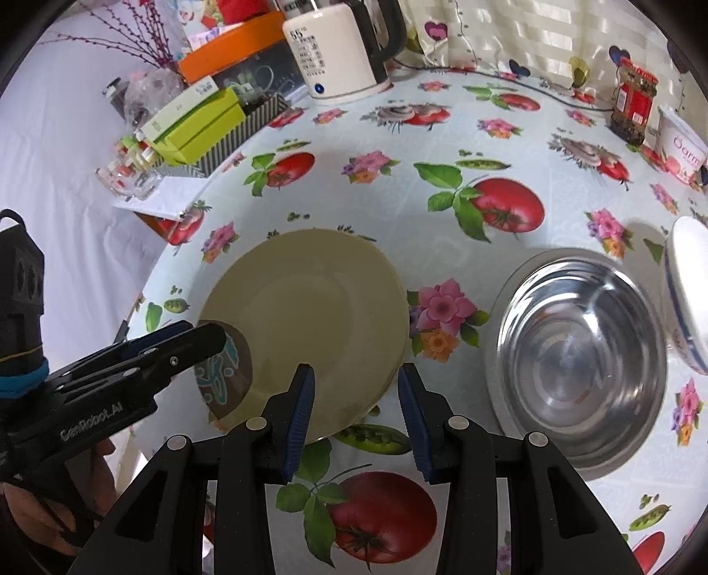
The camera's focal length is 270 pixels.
Give me the range from the camera to the surface at (x=242, y=262). Reply in plain English.
Answer: Depth: 19.8 cm.
From the camera, how far is the surface at (x=197, y=362)? Reply in plain English.
Answer: 12.8 cm.
From the camera, how far is the surface at (x=286, y=375)? Reply in plain English.
Answer: Close to 16.1 cm.
How far is the surface at (x=299, y=385) from me, looking through this camera? Reply in plain English.
Answer: 10.1 cm from the camera.
